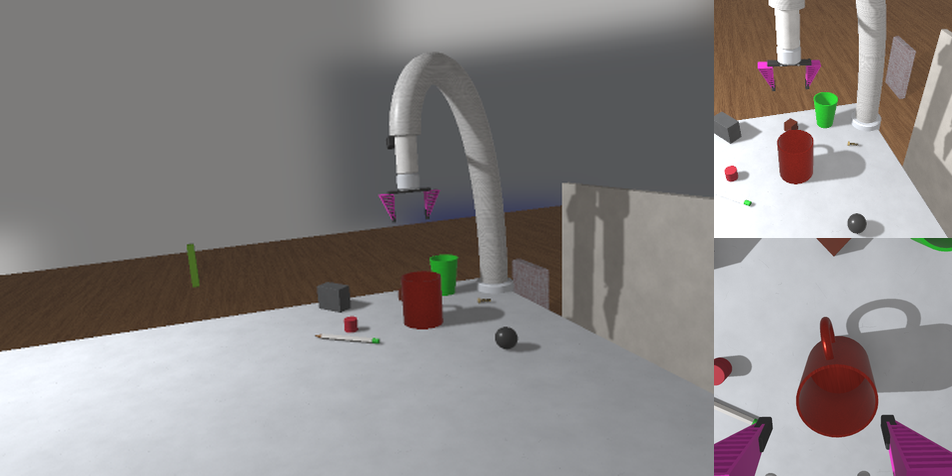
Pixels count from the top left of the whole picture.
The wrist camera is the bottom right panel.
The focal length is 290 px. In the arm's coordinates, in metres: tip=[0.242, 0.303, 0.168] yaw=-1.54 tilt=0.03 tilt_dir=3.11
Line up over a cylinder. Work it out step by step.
Cylinder: at (716, 371)
Going straight down, the gripper lands at: (832, 353)
Gap right in the picture ≈ -0.144 m
Gap up in the picture ≈ -0.043 m
Picture right, in the arm's axes = (cos(yaw), sin(yaw)) = (cos(-1.54), sin(-1.54)) = (0.031, -1.000)
Picture up, in the arm's axes = (-sin(yaw), cos(yaw)) = (1.000, 0.031)
Move = gap right × picture right + gap up × picture up = -0.144 × (0.031, -1.000) + (-0.043) × (1.000, 0.031) = (-0.047, 0.143) m
Target = tip + move = (0.242, 0.303) + (-0.047, 0.143) = (0.195, 0.446) m
Distance to move = √((-0.047)² + 0.143²) = 0.151 m
Lined up to begin with (within 0.02 m)? 0.151 ≥ 0.02, so no
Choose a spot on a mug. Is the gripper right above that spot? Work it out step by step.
Mug: at (836, 388)
Going straight down, the gripper lands at: (832, 353)
Gap right in the picture ≈ 0.002 m
Gap up in the picture ≈ -0.079 m
Picture right, in the arm's axes = (cos(yaw), sin(yaw)) = (cos(-1.54), sin(-1.54)) = (0.031, -1.000)
Picture up, in the arm's axes = (-sin(yaw), cos(yaw)) = (1.000, 0.031)
Move = gap right × picture right + gap up × picture up = 0.002 × (0.031, -1.000) + (-0.079) × (1.000, 0.031) = (-0.079, -0.004) m
Target = tip + move = (0.242, 0.303) + (-0.079, -0.004) = (0.163, 0.299) m
Distance to move = √((-0.079)² + (-0.004)²) = 0.079 m
Lined up (within 0.02 m)? 0.079 ≥ 0.02, so no
